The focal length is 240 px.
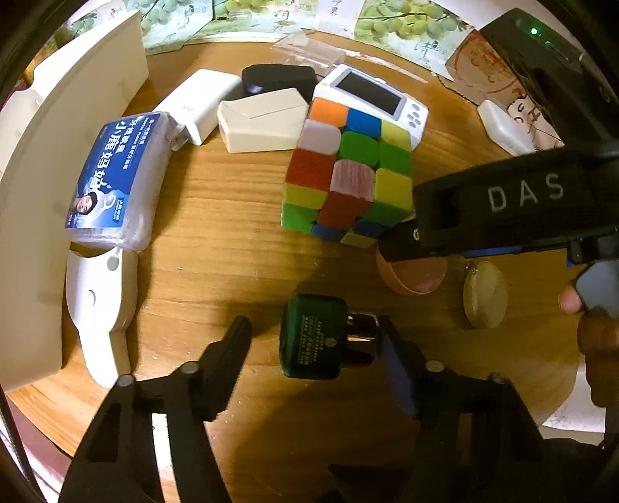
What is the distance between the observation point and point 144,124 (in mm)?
104

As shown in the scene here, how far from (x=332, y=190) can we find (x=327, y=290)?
0.065 m

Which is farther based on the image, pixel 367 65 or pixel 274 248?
pixel 367 65

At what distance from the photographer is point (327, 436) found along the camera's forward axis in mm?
117

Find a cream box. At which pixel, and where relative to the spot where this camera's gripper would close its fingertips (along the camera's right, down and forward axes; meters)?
(263,120), offset (-0.029, -0.120, -0.003)

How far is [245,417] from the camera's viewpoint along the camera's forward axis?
0.368 ft

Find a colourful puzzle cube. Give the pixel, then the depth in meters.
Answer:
[348,170], 0.091 meters

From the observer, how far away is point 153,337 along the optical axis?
0.112 m

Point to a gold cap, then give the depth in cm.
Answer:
[361, 328], 10.9 cm

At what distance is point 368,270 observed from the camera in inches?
5.67

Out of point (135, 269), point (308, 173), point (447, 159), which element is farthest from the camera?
point (447, 159)

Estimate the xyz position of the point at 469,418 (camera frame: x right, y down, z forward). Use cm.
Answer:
(13.7, 13.8, 13.5)

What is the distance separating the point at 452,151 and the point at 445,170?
0.033m

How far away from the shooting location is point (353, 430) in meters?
0.121

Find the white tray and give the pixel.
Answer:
[43,194]

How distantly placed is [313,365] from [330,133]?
10.4 cm

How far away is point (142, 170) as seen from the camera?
10.1 cm

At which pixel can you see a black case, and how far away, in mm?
[279, 79], 139 mm

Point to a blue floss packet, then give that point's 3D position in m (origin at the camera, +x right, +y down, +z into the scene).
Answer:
[116, 174], at (-0.109, -0.047, 0.095)

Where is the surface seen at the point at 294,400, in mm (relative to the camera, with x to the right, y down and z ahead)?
(-9, 82, 120)

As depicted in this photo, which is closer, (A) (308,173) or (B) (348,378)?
(A) (308,173)

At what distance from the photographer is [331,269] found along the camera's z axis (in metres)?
0.140

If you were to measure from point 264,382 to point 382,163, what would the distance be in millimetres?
127
